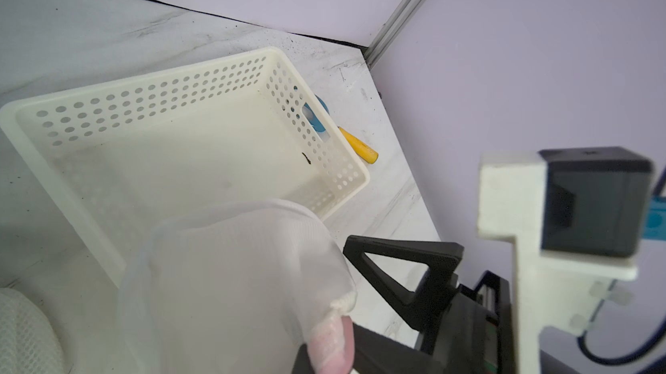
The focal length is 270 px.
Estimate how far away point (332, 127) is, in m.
0.434
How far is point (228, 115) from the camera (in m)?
0.433
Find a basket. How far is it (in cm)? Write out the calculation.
Pixel: (141, 149)
Edges: (51, 197), (324, 109)
Apparent size = sqrt((324 - 51)^2 + (197 - 109)^2) = 287 px
Real size ≈ 33.8 cm
Distance = focal length * real size / apparent size = 270 * 33.8 / 287 = 31.8 cm
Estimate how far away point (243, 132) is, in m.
0.438
